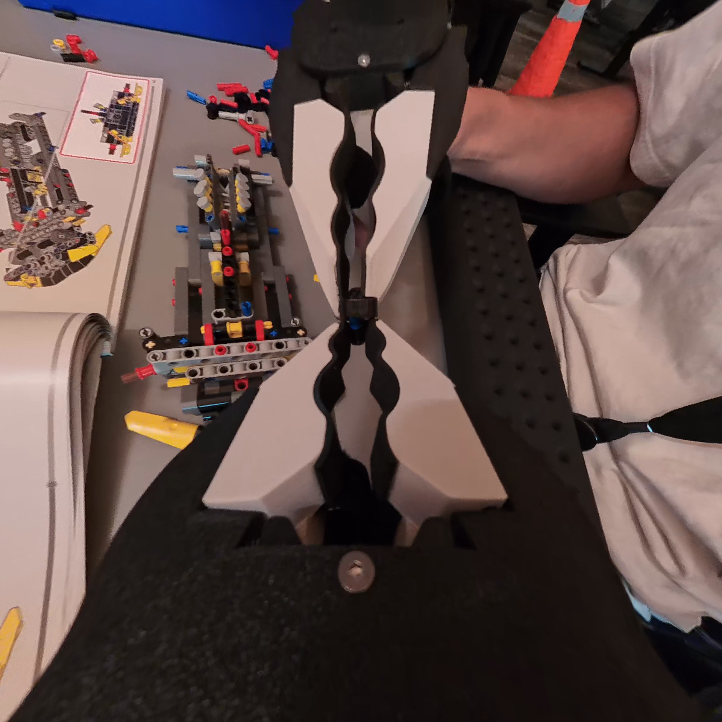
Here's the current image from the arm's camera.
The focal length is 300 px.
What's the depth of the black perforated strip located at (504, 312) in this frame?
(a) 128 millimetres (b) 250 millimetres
(b) 250 millimetres

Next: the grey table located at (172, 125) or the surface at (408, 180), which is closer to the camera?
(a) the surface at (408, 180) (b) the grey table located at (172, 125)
(a) the surface at (408, 180)

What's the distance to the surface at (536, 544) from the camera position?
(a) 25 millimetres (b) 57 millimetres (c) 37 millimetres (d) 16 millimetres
(b) 57 millimetres

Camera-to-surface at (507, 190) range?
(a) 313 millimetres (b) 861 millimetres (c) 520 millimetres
(a) 313 millimetres

